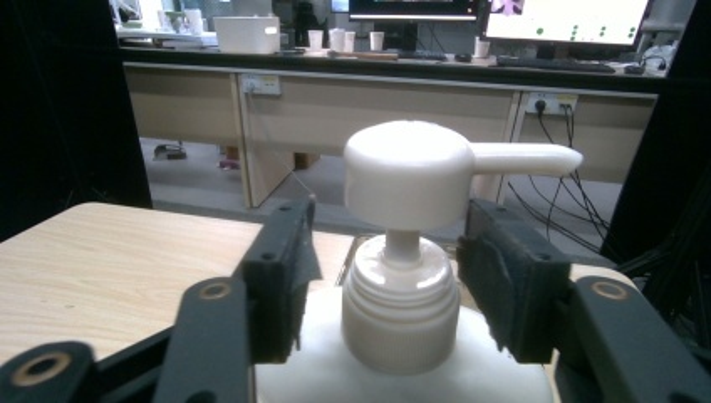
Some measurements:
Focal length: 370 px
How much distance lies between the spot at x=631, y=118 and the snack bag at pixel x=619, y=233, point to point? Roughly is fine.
The camera can't see the snack bag from here.

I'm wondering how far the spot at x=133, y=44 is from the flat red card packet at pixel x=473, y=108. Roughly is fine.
This image doesn't seem to have a flat red card packet in it.

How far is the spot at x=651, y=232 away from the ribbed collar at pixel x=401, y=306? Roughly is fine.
I get 1.4 m.

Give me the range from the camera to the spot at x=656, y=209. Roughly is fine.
The depth is 1.1 m.

